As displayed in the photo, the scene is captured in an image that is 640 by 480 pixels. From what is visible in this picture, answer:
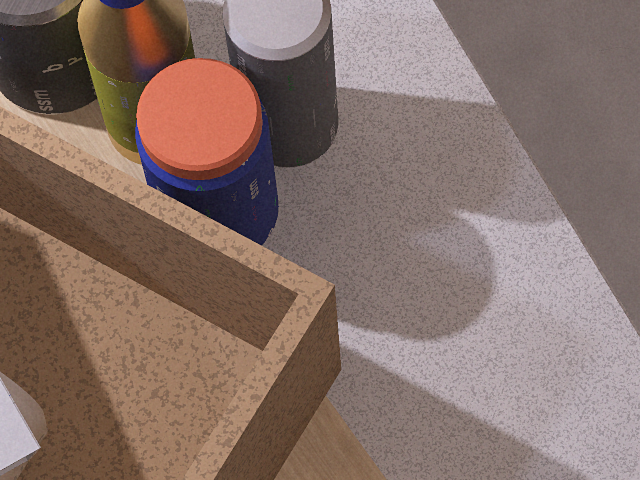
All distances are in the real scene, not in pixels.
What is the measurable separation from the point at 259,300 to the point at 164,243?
0.054 meters

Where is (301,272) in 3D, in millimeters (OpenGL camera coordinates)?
(-9, -15, -1064)

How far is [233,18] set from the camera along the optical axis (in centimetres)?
110.2

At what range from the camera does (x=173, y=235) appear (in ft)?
3.567

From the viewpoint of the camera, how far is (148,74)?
3.680 feet

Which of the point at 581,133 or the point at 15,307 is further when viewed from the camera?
the point at 581,133

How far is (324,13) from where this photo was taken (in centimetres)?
110.3

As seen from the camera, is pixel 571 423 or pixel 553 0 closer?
pixel 571 423

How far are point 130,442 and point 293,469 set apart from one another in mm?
84

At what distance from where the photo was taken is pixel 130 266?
1172 millimetres

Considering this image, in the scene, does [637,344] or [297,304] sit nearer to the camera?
[297,304]

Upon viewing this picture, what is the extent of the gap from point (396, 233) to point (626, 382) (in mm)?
144

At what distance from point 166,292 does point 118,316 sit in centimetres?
2.9

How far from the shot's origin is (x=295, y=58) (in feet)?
3.606

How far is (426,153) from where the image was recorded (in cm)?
121.8

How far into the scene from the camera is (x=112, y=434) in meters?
1.160

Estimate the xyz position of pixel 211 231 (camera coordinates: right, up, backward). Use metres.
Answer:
(-0.051, 0.004, -1.074)
